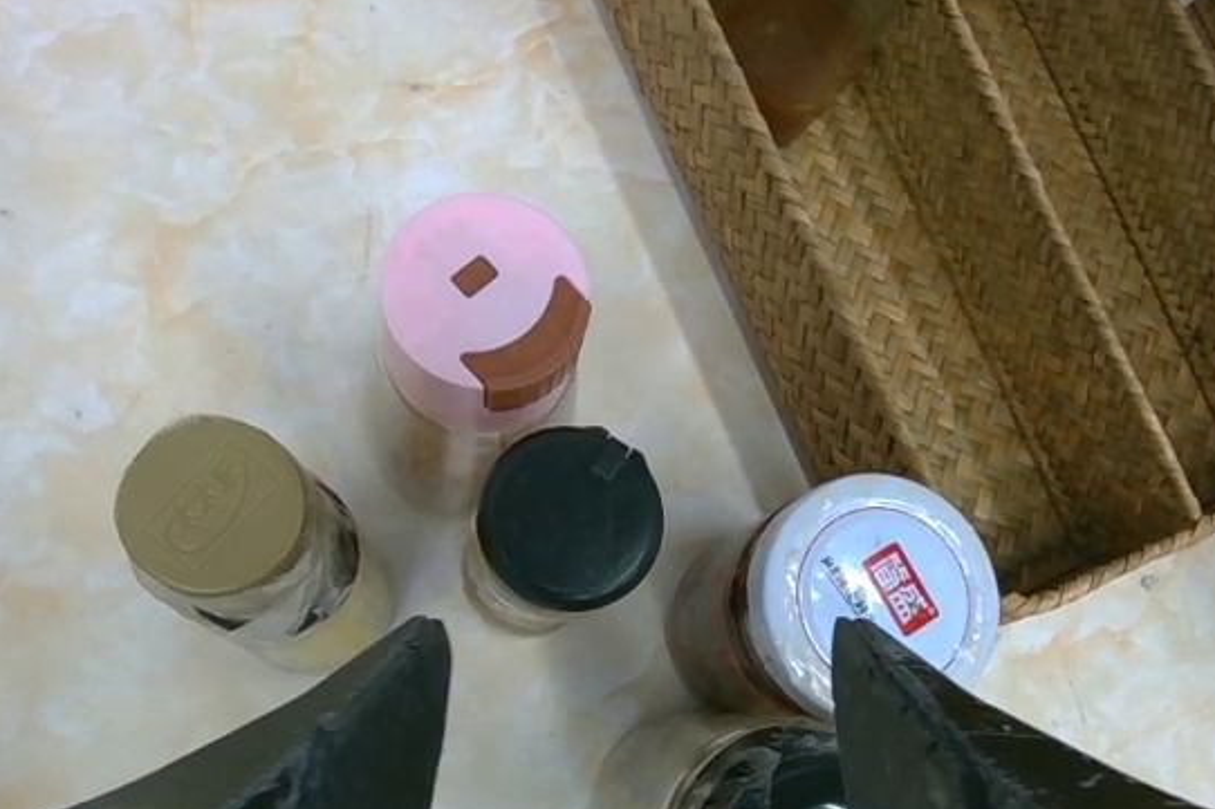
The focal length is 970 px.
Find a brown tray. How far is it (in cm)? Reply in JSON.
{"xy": [1126, 270], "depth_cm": 37.8}
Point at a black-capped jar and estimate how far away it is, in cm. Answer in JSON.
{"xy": [563, 547], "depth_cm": 20.7}
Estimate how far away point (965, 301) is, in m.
0.355
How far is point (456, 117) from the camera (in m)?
0.335
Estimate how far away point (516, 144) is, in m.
0.337
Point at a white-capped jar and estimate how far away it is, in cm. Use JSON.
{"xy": [868, 550], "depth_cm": 23.1}
